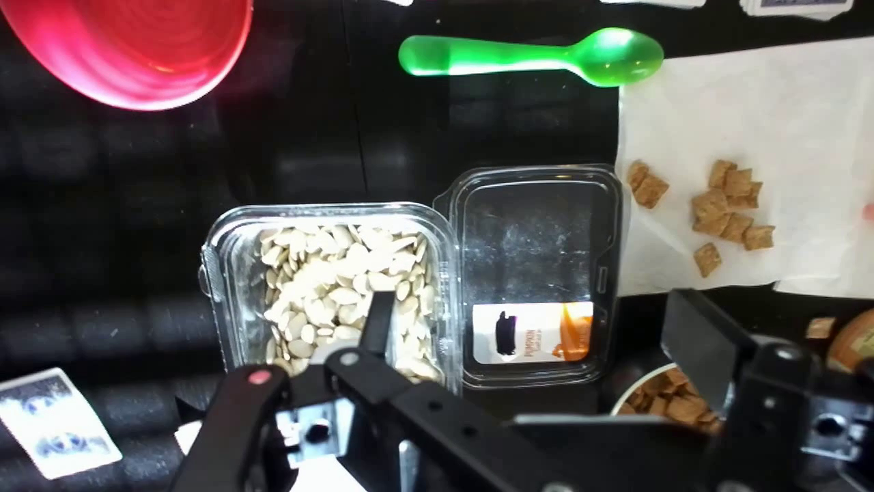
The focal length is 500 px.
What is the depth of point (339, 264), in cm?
30.8
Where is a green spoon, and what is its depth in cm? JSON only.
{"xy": [504, 57], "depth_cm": 30.4}
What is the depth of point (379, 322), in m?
0.13
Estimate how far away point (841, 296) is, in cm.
38.5
